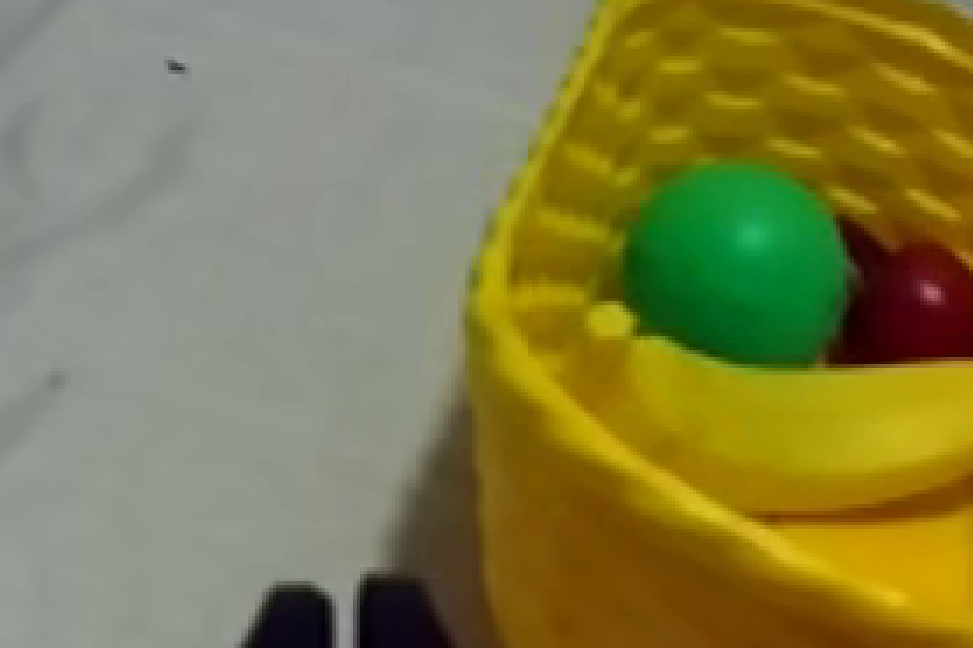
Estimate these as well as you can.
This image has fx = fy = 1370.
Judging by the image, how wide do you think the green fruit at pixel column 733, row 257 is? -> 6.4cm
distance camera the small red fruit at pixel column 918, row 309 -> 38.0cm
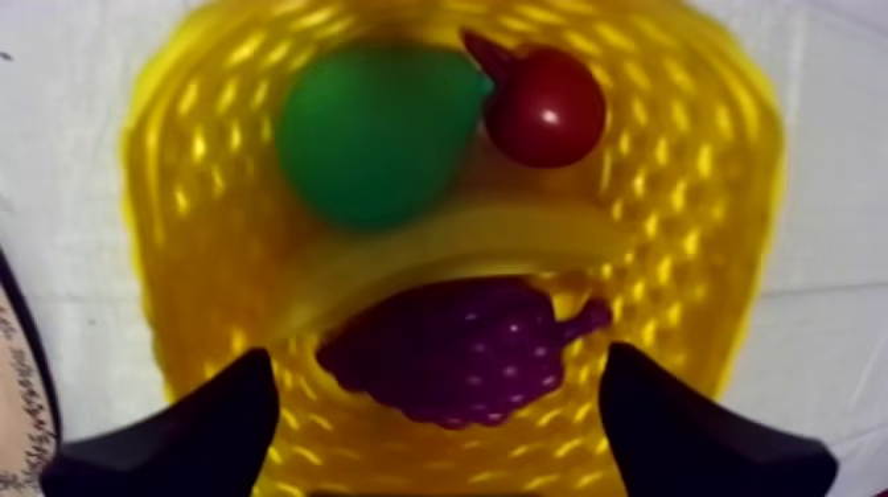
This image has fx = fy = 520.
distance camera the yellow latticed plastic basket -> 17.7cm
